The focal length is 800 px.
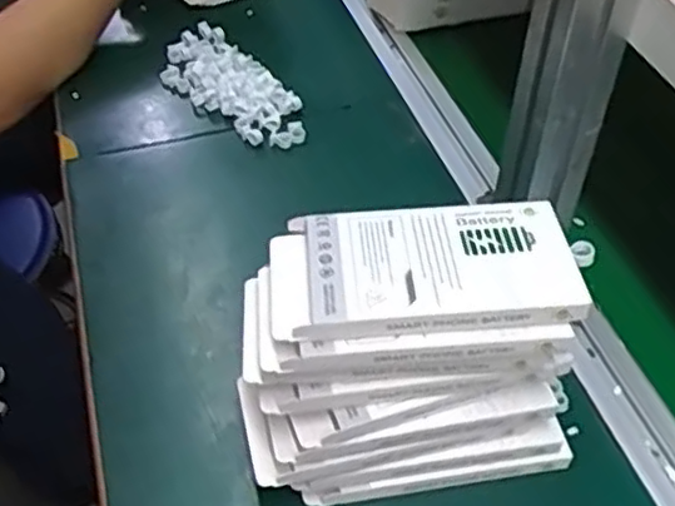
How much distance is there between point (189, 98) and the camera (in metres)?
0.68

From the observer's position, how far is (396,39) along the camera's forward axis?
760 mm

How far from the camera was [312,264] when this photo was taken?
1.338ft

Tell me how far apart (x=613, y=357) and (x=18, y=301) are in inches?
25.62

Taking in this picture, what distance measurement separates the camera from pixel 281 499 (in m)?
0.45

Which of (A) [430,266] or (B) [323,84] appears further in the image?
(B) [323,84]

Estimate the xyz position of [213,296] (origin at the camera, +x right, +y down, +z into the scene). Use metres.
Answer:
(-0.085, 0.029, 0.542)

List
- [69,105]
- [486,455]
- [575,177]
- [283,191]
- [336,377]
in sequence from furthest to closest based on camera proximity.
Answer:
1. [69,105]
2. [283,191]
3. [575,177]
4. [486,455]
5. [336,377]

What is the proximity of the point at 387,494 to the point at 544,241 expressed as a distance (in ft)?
0.54

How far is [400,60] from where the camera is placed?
75.9cm

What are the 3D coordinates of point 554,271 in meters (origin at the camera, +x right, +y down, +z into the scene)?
(0.106, 0.009, 0.397)

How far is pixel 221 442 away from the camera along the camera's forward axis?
1.544 ft

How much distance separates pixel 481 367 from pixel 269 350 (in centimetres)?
10.6

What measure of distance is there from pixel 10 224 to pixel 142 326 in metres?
0.57

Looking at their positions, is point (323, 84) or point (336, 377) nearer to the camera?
point (336, 377)

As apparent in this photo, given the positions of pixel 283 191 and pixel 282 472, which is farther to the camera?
pixel 283 191

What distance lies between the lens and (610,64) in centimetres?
45.7

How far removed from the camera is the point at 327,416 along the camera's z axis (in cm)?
41.2

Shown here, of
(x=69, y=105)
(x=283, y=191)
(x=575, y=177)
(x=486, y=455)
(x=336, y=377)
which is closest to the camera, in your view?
(x=336, y=377)

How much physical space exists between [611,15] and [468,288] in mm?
169

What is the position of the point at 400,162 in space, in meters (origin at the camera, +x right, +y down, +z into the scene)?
(0.049, -0.072, 0.636)

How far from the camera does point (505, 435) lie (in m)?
0.44
